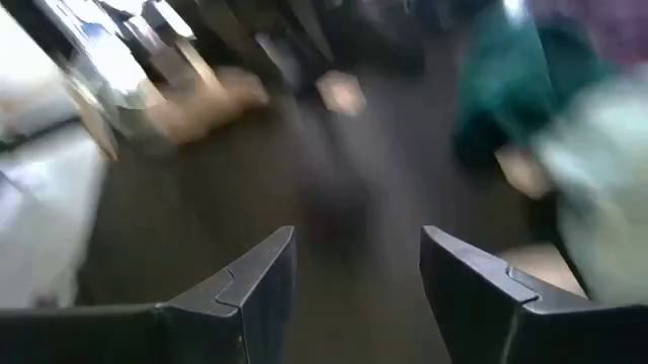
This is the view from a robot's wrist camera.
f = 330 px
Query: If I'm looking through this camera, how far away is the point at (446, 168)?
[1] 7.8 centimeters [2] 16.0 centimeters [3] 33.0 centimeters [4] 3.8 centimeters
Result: 3
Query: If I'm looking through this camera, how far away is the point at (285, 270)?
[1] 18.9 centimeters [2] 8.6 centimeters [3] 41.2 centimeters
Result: 2
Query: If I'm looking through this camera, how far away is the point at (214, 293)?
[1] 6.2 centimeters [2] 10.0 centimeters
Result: 1
